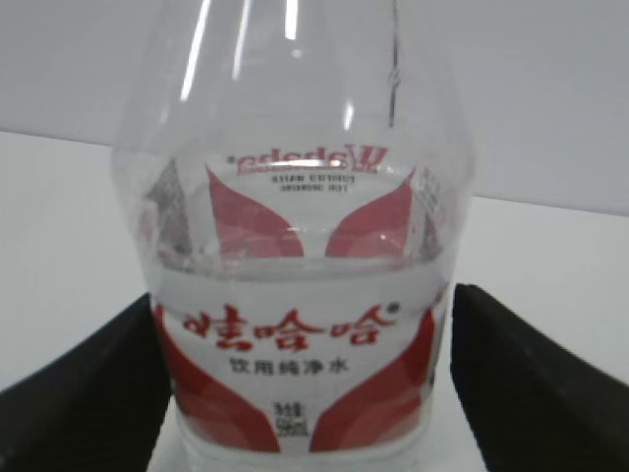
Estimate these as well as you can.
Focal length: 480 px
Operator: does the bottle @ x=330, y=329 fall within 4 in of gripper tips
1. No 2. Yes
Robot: 2
